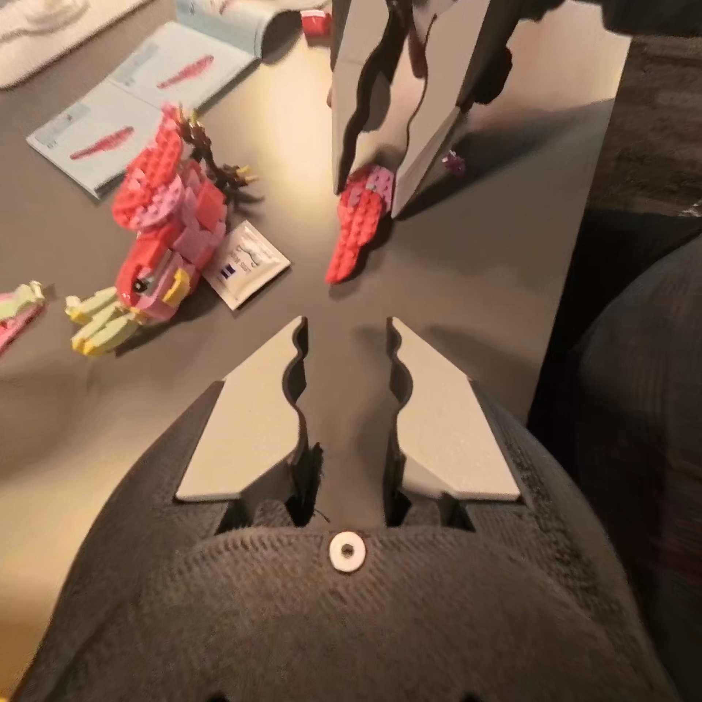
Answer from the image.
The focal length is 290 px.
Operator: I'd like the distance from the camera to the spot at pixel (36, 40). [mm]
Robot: 332 mm.
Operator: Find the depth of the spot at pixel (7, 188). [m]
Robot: 0.260 m.
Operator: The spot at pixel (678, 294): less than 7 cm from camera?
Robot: No.
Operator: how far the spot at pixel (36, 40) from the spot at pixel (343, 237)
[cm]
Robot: 46.6 cm.
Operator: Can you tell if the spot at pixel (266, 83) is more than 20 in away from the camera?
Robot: No.
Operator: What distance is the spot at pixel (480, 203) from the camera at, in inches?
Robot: 7.9 in.
